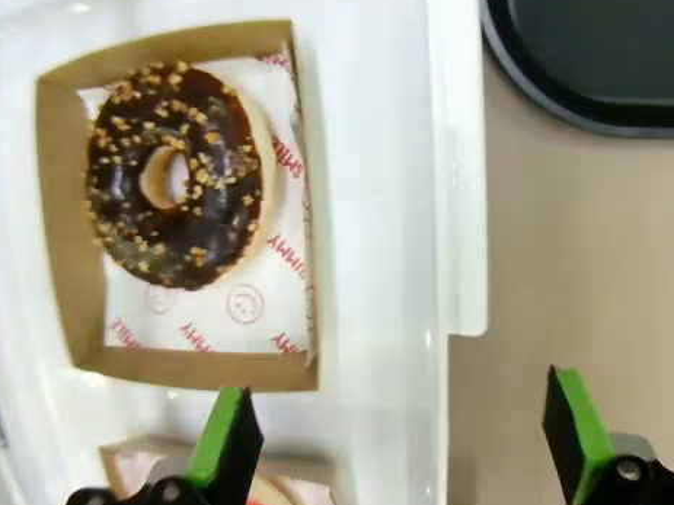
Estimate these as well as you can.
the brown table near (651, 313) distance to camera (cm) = 20.5
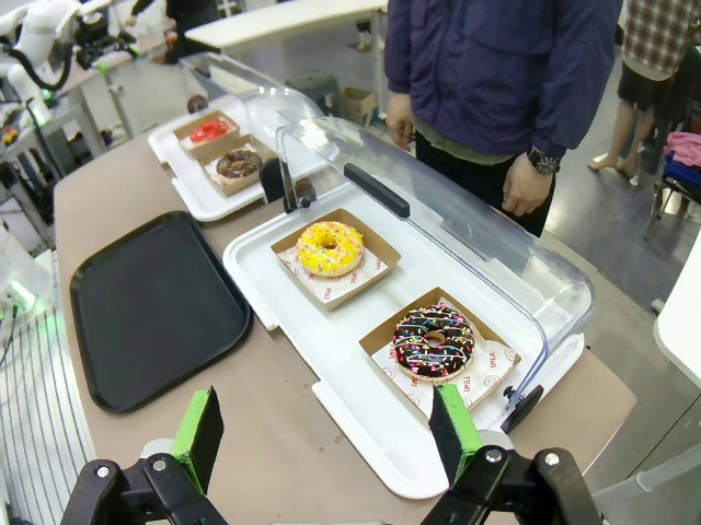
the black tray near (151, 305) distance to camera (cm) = 59.5
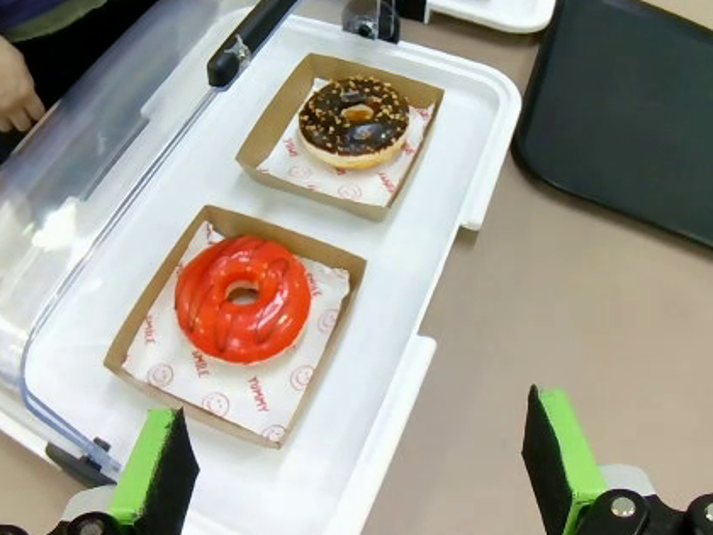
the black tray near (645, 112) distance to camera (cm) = 55.8
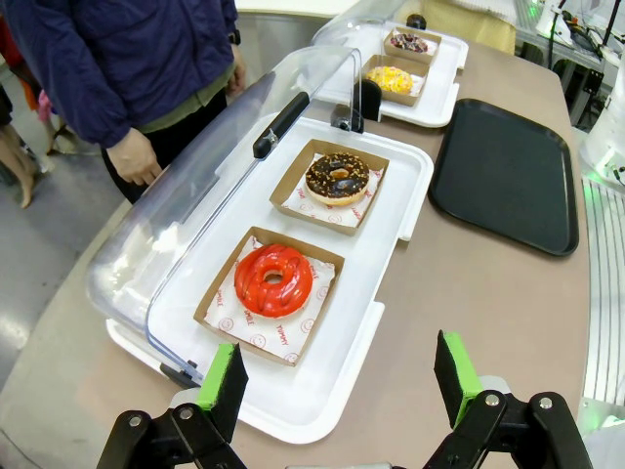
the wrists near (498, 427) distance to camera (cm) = 8.3
